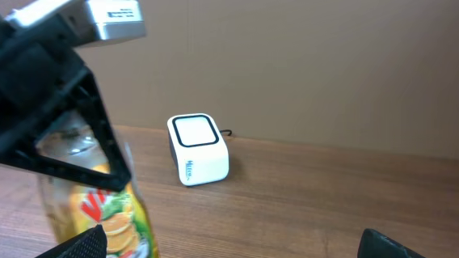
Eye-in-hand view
<question>Is the closest approach of the TCP's axis to the bottle within 4cm? (Y/N)</question>
<answer>N.</answer>
<question>Tell me how much farther the gripper must advance to line up with the bottle. I need it in cm.</question>
<answer>6.2</answer>
